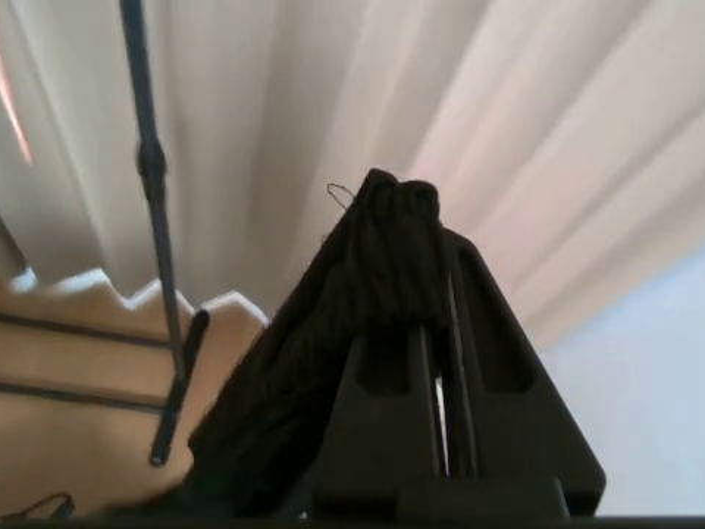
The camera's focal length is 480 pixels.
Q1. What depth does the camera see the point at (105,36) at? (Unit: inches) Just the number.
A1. 29.1

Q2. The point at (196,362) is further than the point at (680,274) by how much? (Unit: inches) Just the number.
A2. 14.7

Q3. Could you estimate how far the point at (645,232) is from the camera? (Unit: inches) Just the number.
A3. 35.2

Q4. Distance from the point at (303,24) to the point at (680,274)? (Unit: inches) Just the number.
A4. 33.6

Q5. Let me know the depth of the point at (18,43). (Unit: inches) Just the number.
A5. 28.5

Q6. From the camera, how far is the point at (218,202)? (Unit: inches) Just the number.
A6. 40.0

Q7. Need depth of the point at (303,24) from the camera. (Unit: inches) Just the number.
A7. 25.7

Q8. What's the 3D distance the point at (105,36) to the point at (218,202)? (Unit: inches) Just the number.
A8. 14.2

